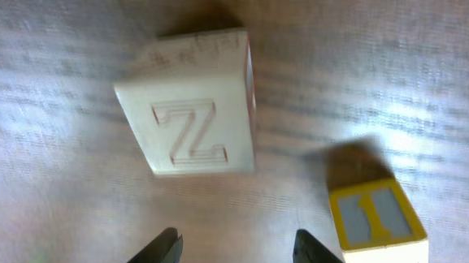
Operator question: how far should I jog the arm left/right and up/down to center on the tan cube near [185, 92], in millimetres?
Left 11 mm, then up 57 mm.
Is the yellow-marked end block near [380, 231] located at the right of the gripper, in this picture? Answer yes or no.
Yes.
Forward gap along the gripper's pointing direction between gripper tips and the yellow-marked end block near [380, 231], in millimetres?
5 mm.
